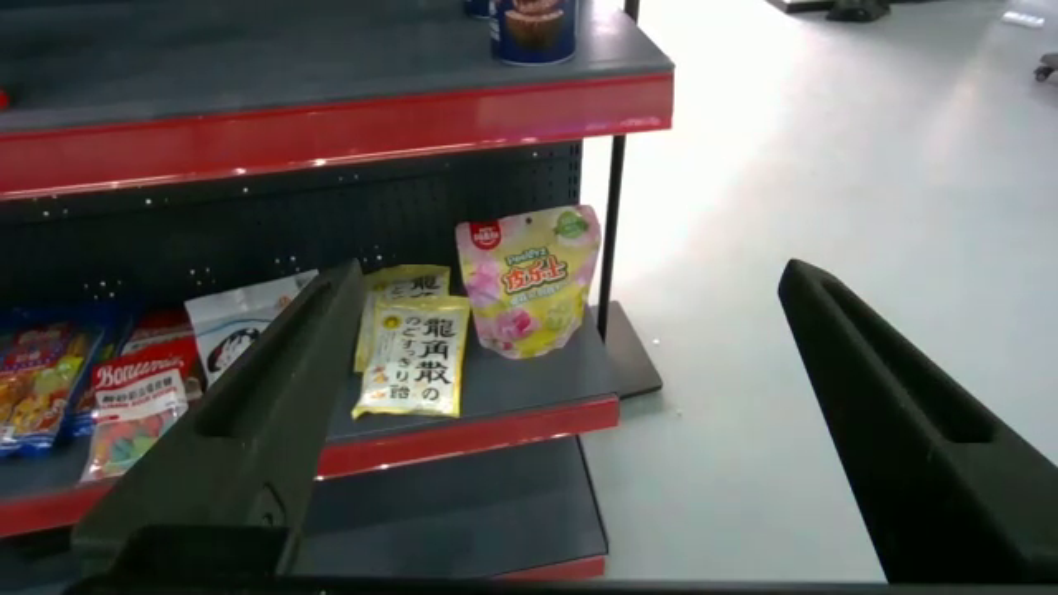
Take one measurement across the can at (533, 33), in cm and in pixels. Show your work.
Real span: about 6.1 cm
Endpoints: (491, 33), (576, 33)
Span in the image = 576 - 491 = 85 px
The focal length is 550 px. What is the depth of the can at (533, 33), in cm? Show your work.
Distance from the camera = focal length * real span / span in the image = 550 * 6.1 / 85 = 39.5 cm
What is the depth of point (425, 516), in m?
1.015
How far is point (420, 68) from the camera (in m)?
0.393
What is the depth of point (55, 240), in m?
0.720
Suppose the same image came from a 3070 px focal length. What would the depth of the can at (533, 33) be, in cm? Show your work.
Distance from the camera = focal length * real span / span in the image = 3070 * 6.1 / 85 = 220.3 cm
